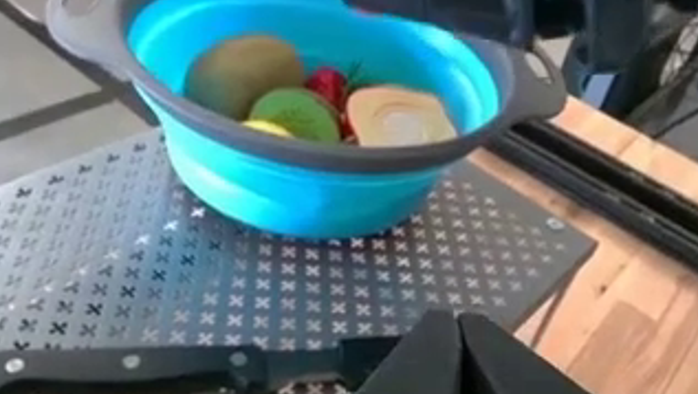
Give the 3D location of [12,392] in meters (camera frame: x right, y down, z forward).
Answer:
(-0.119, 0.070, 0.256)

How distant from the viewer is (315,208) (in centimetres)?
31.5

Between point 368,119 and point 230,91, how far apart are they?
73 mm

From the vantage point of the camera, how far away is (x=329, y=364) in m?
0.289

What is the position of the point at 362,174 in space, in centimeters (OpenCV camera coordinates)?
(0.6, -0.9, 29.1)

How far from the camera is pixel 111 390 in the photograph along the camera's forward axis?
26.4 cm

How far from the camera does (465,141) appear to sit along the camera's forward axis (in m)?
0.298

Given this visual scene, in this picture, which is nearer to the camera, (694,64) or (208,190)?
(208,190)

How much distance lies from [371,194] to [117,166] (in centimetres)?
14.4

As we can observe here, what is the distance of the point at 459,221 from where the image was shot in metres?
0.381

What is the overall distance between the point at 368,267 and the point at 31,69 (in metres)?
2.116

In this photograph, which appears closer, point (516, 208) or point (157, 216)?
point (157, 216)

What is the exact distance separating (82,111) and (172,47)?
182.2 centimetres

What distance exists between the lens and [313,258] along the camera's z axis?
34.0 centimetres

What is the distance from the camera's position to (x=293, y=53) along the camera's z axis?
40.1 centimetres

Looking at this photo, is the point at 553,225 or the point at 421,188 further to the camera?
the point at 553,225

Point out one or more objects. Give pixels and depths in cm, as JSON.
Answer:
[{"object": "brown kiwi", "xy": [243, 67], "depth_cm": 37.5}]

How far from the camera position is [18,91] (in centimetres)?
208.4
